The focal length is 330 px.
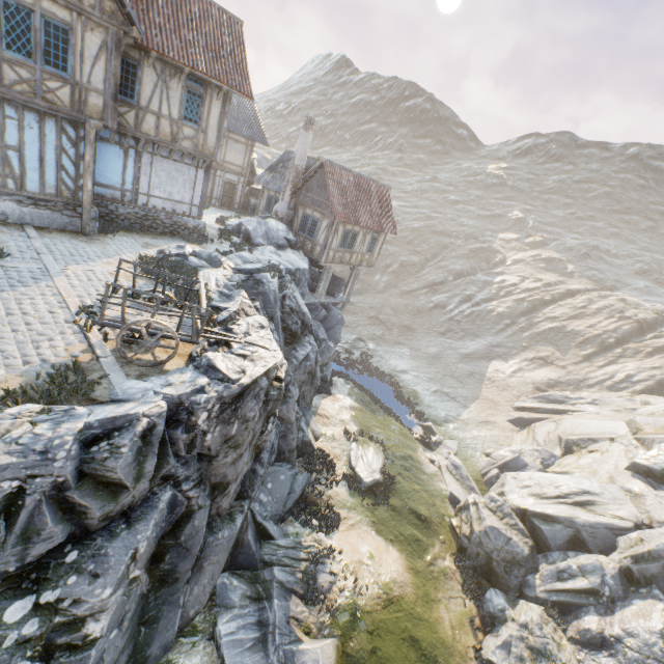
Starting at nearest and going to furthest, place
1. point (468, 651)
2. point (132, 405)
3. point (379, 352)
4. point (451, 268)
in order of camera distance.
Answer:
point (132, 405), point (468, 651), point (379, 352), point (451, 268)

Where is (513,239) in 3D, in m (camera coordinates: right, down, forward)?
(34.03, -17.45, 62.41)

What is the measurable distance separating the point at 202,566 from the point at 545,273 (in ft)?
195

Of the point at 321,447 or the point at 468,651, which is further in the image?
the point at 321,447

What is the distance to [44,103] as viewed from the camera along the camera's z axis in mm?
10703

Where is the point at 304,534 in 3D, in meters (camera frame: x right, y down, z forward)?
(-1.07, 7.88, 12.91)

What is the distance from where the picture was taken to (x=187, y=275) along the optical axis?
39.8 feet

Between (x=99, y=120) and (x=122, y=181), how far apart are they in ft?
9.96

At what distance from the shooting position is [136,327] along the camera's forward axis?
713 centimetres

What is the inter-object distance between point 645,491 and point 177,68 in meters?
29.1

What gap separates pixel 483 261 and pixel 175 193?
162 ft

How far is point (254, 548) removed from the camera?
10.8 metres

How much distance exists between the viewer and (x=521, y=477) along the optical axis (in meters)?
19.6

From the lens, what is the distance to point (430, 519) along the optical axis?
17.0 meters

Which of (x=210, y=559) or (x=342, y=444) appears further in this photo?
(x=342, y=444)

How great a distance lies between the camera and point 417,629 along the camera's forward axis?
11391 millimetres

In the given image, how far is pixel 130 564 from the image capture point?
19.8 ft

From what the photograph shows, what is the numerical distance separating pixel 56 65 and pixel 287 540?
57.9ft

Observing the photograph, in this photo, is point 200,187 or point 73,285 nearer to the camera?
point 73,285

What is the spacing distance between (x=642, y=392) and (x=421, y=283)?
2633 cm

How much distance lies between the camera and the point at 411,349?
124 feet

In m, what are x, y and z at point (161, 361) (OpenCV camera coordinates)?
(-3.86, 0.67, 7.51)

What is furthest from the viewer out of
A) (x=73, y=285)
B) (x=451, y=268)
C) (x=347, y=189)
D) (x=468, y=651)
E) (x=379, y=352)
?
(x=451, y=268)
